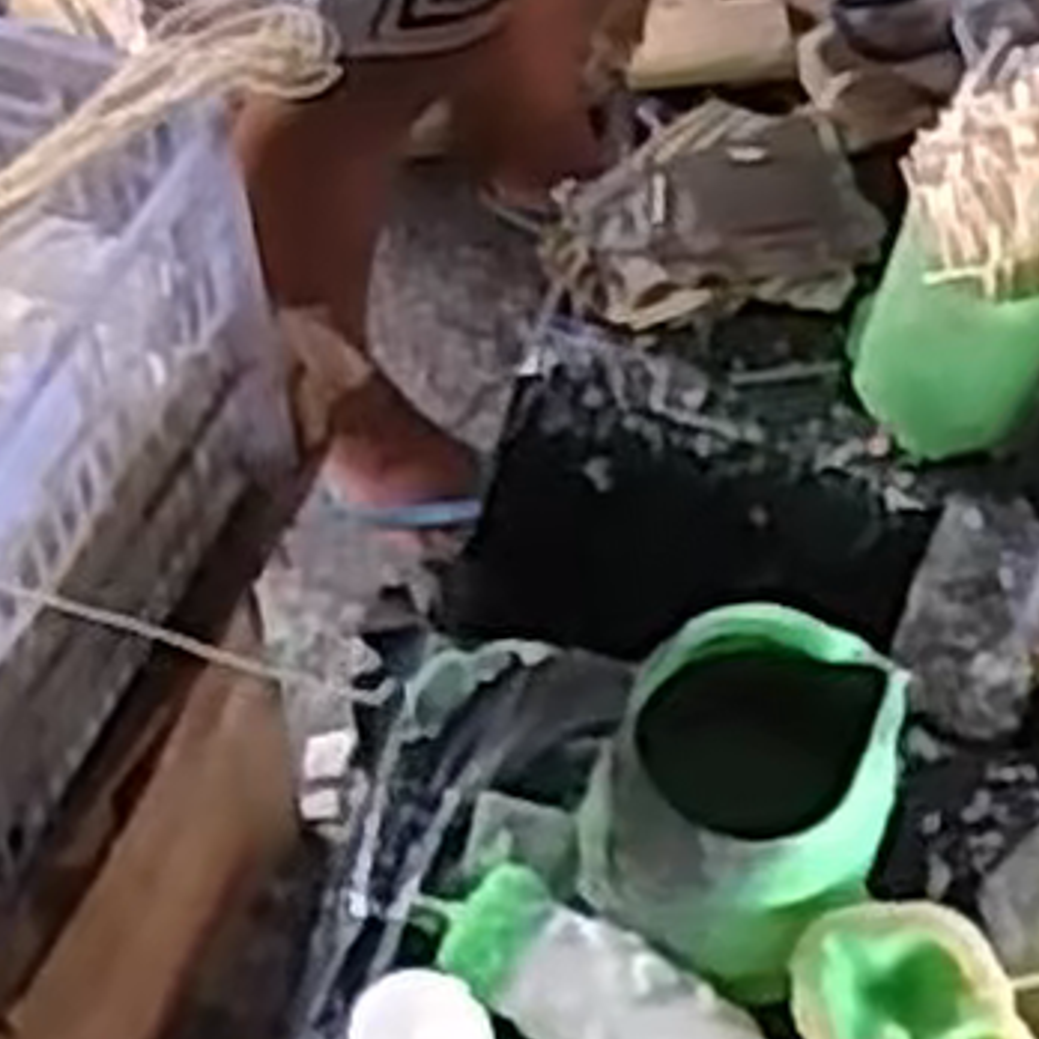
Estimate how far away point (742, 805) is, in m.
0.68
